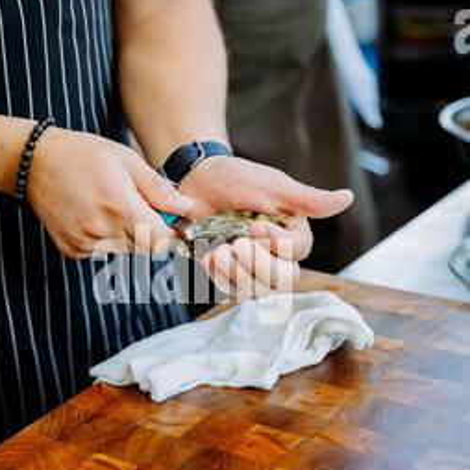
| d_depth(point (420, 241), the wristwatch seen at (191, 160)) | 0.3 m |
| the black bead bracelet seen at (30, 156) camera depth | 1.6 m |
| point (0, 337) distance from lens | 1.8 m |
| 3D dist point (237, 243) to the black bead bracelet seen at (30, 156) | 0.2 m |
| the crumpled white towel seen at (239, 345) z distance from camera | 1.6 m |
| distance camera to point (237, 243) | 1.6 m |
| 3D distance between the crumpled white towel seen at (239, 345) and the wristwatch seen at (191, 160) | 0.2 m |
